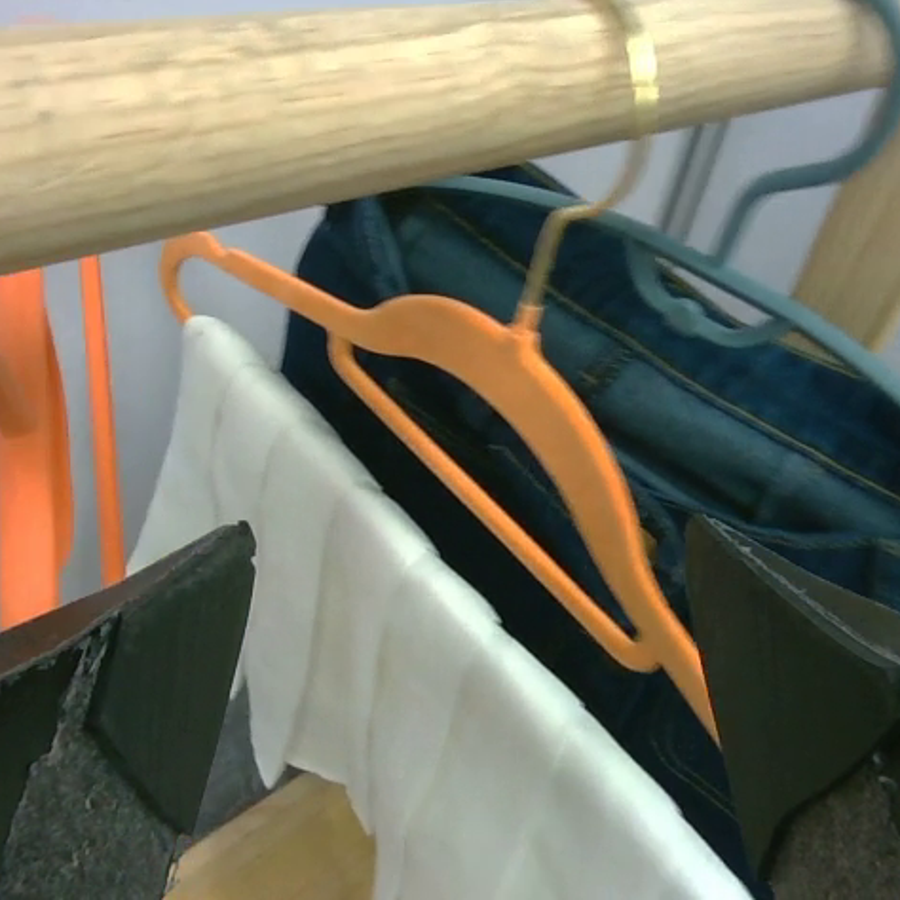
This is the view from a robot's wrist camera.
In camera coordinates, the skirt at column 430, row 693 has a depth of 28.9 cm.
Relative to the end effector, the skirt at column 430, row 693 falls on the left.
